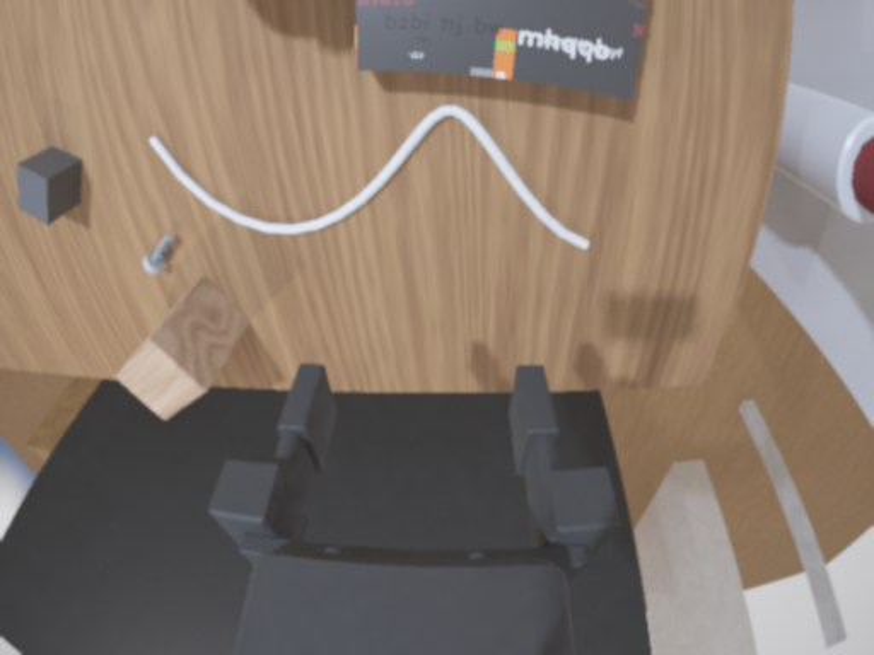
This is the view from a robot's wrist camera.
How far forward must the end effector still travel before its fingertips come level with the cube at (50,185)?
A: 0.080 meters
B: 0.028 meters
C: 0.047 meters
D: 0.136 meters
D
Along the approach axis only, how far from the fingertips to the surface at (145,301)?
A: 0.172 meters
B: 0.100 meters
A
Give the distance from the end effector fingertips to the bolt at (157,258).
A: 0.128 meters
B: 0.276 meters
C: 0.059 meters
B
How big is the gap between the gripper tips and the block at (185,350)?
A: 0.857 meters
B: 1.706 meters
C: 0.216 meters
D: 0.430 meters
C
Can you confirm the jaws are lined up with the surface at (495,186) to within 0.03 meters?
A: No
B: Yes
A
